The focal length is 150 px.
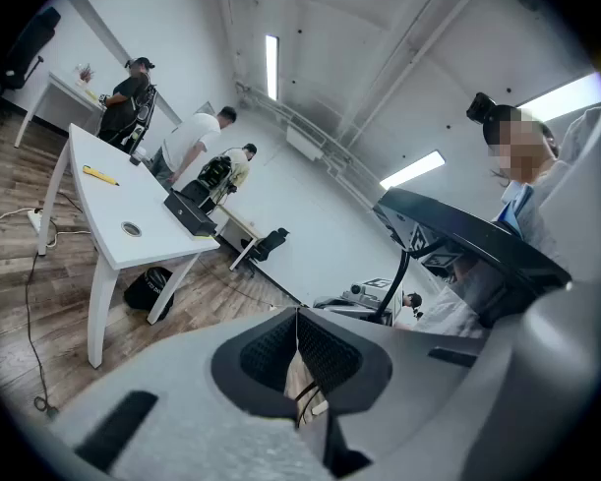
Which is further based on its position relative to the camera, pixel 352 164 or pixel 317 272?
pixel 317 272

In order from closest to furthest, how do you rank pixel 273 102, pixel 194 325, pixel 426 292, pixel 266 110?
pixel 194 325
pixel 273 102
pixel 266 110
pixel 426 292

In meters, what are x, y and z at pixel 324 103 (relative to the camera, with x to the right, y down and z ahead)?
(0.446, -2.515, 2.144)

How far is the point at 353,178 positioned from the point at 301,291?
9.349 feet

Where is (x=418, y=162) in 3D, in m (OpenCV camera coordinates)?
(1.496, -0.974, 1.471)

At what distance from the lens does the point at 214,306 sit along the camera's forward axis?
1.38 meters

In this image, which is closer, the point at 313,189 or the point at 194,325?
the point at 194,325

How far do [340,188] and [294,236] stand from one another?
1.61 m

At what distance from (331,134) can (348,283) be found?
136.48 inches

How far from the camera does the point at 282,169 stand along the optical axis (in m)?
3.27

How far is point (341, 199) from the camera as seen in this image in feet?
11.24

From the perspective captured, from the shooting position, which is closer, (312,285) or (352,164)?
(352,164)

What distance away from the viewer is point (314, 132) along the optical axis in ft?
8.64

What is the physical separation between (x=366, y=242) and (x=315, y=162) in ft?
7.59

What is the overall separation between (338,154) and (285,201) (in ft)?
5.03

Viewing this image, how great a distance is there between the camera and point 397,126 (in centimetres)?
183.4

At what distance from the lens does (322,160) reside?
3366 millimetres

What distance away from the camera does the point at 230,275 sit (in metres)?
2.19

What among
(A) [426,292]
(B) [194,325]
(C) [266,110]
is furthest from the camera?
(A) [426,292]

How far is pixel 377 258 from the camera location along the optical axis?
354.3 centimetres

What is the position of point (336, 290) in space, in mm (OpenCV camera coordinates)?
(875, 1209, 3445)

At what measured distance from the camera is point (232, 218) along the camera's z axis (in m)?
2.32

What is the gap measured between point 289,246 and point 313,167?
195.7 centimetres
